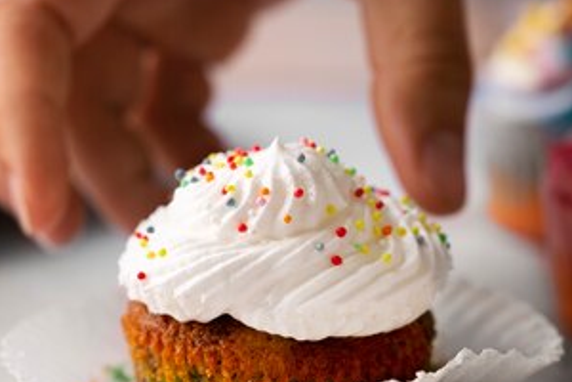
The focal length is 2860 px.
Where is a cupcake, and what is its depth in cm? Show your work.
Pixel: (277, 285)
Opposite edges: (124, 331), (445, 239)
Span in the image = √((445 − 124)² + (331 − 239)²) = 334 px
Actual span ≈ 6.6 cm
Distance from the camera = focal length × actual span ÷ span in the image = 2860 × 6.6 ÷ 334 = 56.5 cm
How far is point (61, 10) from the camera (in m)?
0.679
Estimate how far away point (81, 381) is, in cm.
59.7
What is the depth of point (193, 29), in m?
0.765
